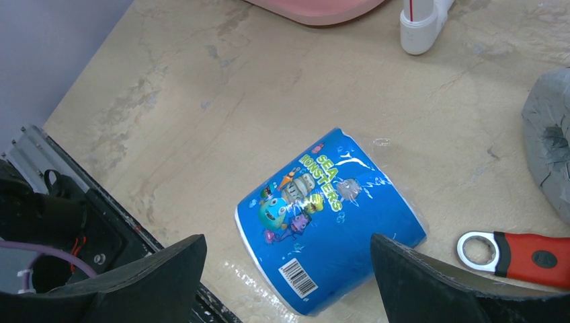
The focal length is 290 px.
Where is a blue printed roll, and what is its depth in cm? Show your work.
Location: (309, 217)
Edge pixels: (261, 272), (387, 178)
Size in the image = √((387 - 261)² + (272 - 178)²) = 157 px
Physical size ≈ 9.9 cm
Distance from the camera = focal length · physical size / size in the image = 290 · 9.9 / 157 = 18.3 cm
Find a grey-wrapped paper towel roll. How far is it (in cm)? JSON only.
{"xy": [547, 105], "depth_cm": 19.7}
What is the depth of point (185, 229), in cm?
35.1
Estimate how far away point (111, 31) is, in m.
0.574
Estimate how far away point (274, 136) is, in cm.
34.7
